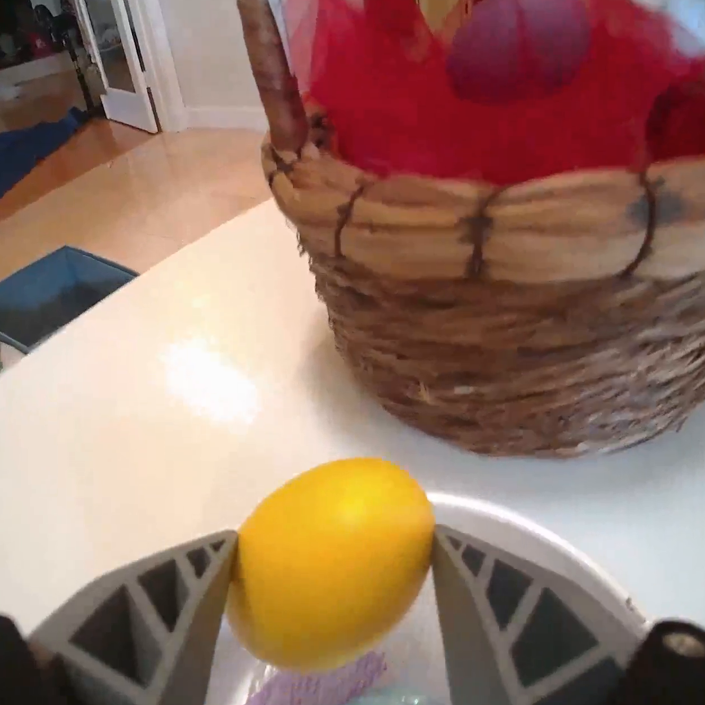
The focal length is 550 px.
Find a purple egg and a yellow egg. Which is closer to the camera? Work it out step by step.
Purple egg: pixel (519, 48), depth ~ 17.6 cm
Yellow egg: pixel (334, 553), depth ~ 11.0 cm
Comparison: 11.0 < 17.6
Closer to the camera: yellow egg
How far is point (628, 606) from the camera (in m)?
0.131
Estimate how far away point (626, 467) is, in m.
0.224
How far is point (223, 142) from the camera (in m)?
2.948
